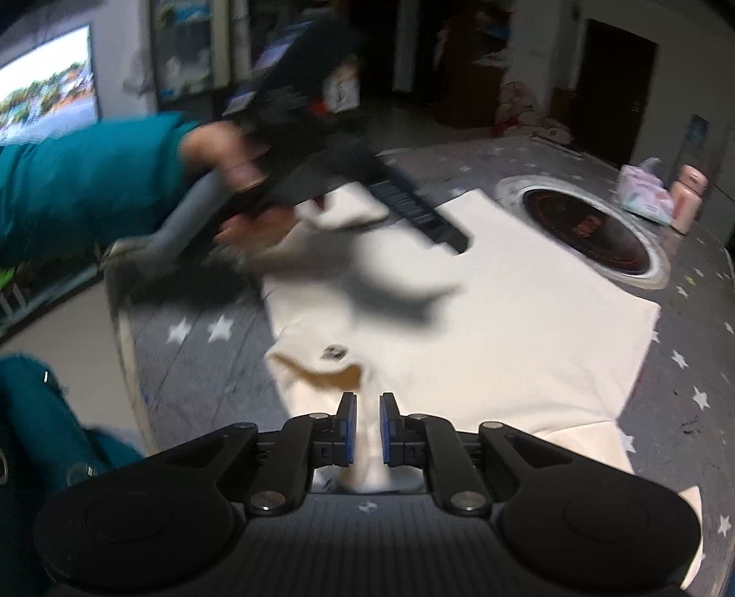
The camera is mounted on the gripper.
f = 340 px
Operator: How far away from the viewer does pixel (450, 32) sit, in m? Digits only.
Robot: 2.686
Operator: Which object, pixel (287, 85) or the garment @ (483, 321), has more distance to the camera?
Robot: garment @ (483, 321)
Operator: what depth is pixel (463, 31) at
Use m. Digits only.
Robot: 2.589
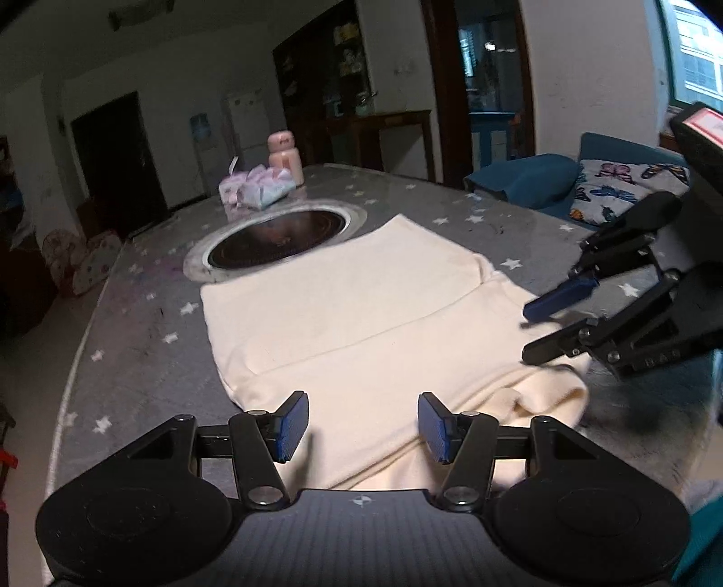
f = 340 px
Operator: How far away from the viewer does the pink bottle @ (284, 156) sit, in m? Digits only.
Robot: 0.757
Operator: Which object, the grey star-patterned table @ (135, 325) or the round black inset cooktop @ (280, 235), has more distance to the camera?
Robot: round black inset cooktop
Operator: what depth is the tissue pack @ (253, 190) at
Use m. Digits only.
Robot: 0.665
